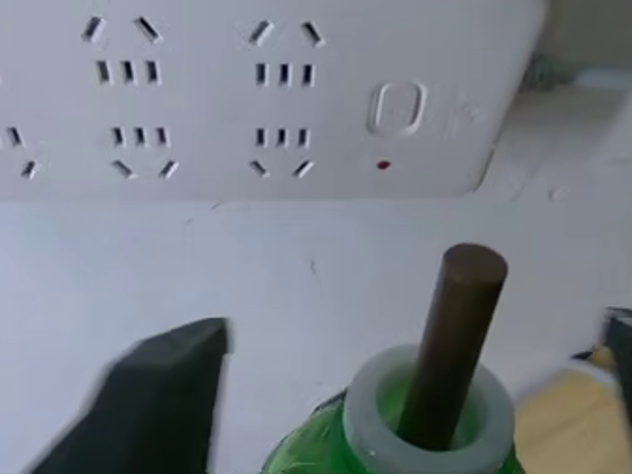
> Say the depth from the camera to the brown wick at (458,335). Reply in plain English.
Its depth is about 0.087 m.
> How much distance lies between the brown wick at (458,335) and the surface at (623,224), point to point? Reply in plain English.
My estimate is 0.284 m.
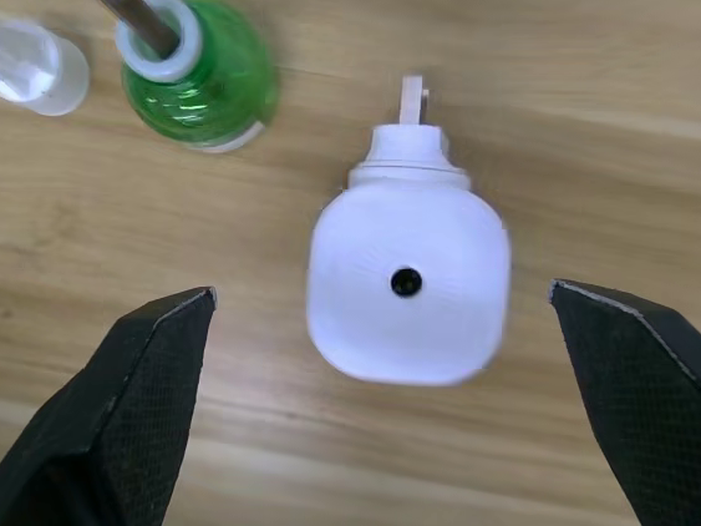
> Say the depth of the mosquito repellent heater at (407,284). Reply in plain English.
Its depth is about 0.122 m.
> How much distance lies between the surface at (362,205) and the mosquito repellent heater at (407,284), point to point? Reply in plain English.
My estimate is 0.023 m.
